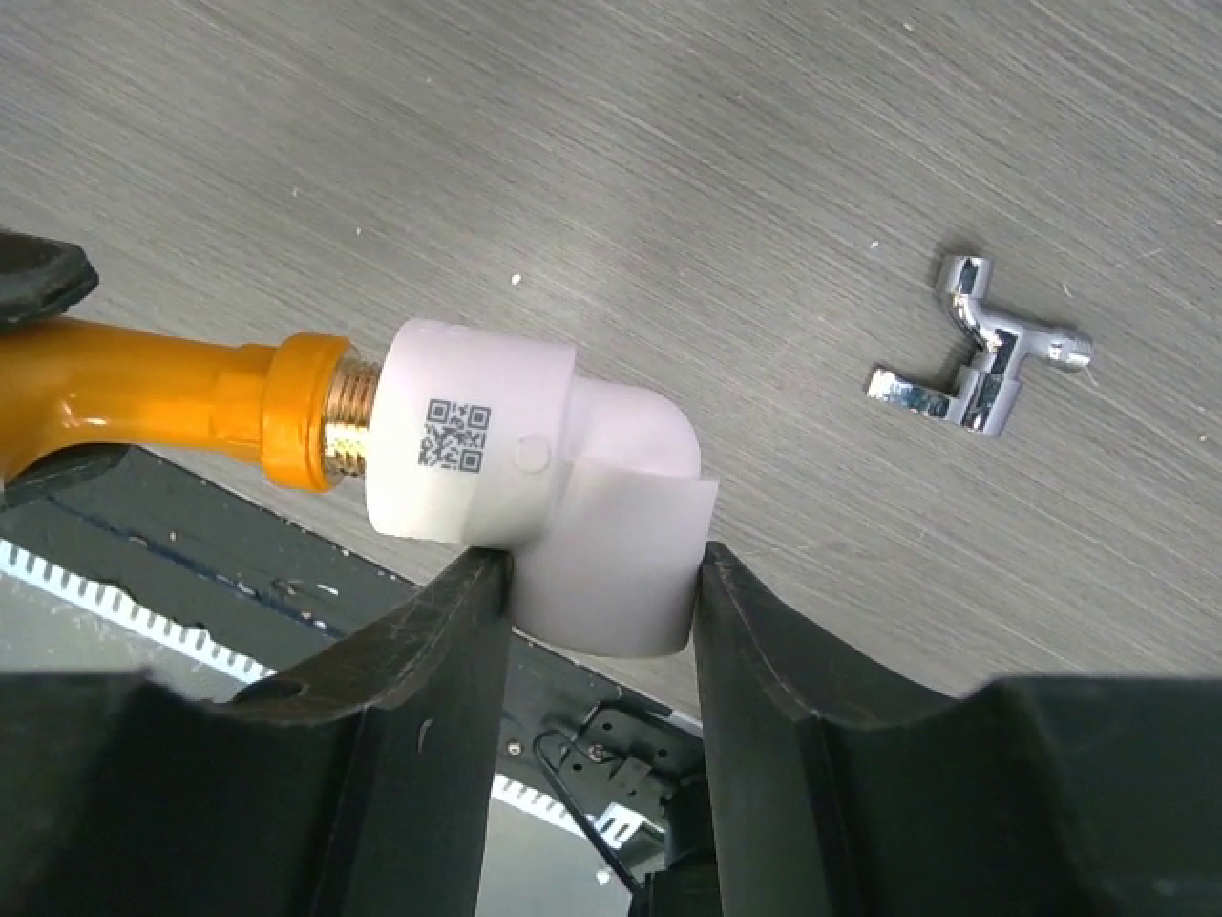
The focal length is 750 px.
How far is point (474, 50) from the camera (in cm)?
32.9
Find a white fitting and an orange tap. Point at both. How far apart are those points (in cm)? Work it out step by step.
White fitting: at (583, 482), depth ≈ 11.9 cm
Orange tap: at (83, 383), depth ≈ 12.1 cm
Gap in the image plane ≈ 8.3 cm
Depth gap = 12.1 - 11.9 = 0.2 cm
Straight-line distance = √(gap in the image plane² + depth gap²) = √(8.3² + 0.2²) = 8.3 cm
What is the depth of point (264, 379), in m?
0.120
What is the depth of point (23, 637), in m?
0.478
